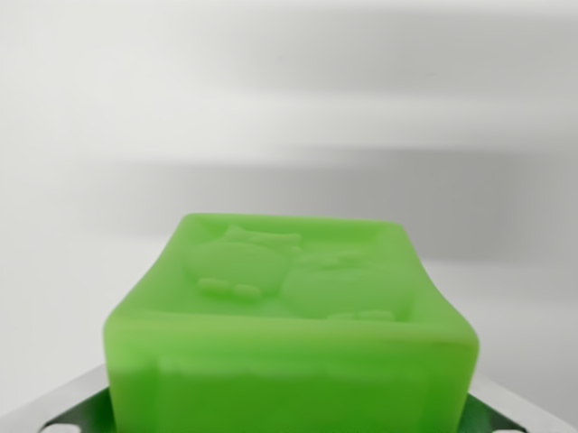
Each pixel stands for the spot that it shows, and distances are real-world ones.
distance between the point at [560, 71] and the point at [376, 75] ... 84 millimeters
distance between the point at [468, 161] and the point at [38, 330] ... 243 millimeters
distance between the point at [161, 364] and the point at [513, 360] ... 239 millimeters
